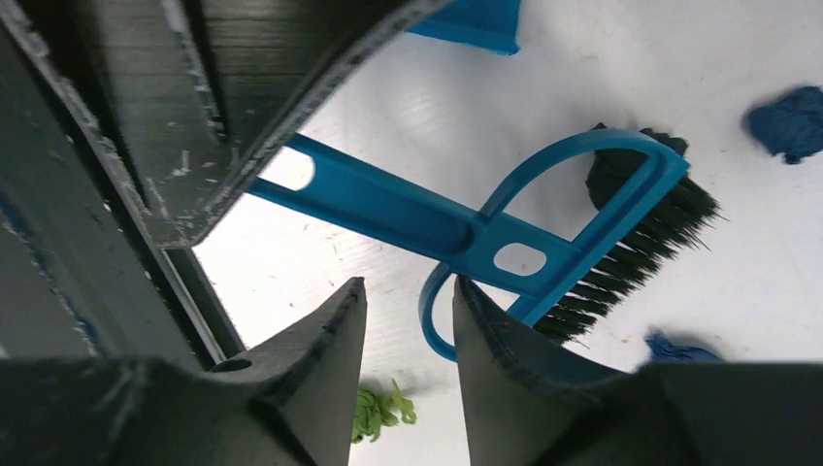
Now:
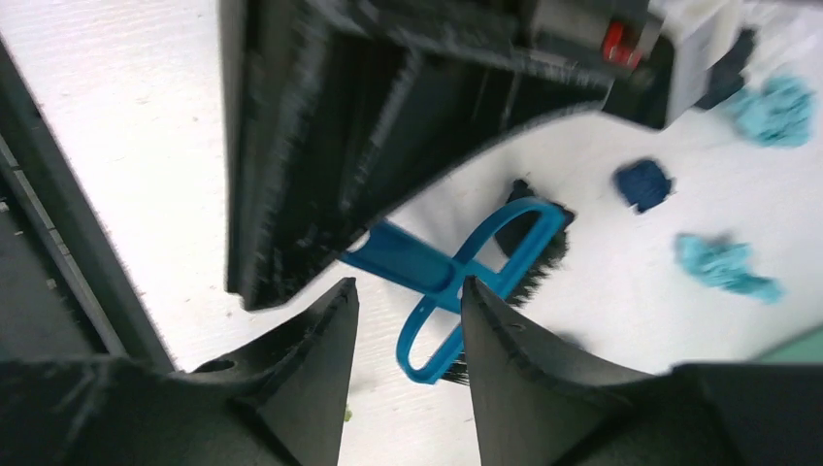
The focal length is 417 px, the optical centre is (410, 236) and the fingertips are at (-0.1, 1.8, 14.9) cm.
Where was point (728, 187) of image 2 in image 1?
out of view
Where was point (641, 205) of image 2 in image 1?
[794, 152]
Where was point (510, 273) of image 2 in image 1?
[591, 243]
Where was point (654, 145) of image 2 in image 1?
[811, 67]
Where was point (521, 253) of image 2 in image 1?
[610, 213]
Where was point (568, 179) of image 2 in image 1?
[674, 128]
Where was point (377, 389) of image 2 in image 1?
[450, 392]
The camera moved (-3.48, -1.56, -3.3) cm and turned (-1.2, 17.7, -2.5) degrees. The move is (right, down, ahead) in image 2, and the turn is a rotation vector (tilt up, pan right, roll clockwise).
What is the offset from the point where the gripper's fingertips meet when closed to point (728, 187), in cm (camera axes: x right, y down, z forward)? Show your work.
Same point in image 1: out of view, so can't triangulate
Estimated depth ≈ 27.5 cm
Right of the camera ≈ 21.3 cm
Down from the camera ≈ -3.2 cm
Offset = (right, down, depth) − fingertips = (21.3, -3.2, 27.5) − (-0.1, 1.8, 14.9) = (21.4, -5.0, 12.6) cm
Between the fingers? no
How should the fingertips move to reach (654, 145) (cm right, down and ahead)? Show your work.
Same point in image 1: (811, 67)
Lens distortion: small
With the camera's turn undone = (811, 67) rotated by (1.2, -17.7, 2.5) degrees = (622, 103)
Disparity in y = 103 − 145 = -42 px
Pixels from centre = 103 − 236 = -133 px
Depth = (focal length × move down − pixels from centre × move ahead) / disparity = (417 × (-1.56) − (-133) × (-3.3)) / (-42) = (-650.52 − 438.9) / (-42) = -1089.42 / (-42) = 25.9 cm
Right of the camera ≈ 15.3 cm
Down from the camera ≈ -5.7 cm
Offset = (right, down, depth) − fingertips = (15.3, -5.7, 25.9) − (-0.1, 1.8, 14.9) = (15.4, -7.5, 11.0) cm
Between the fingers? no
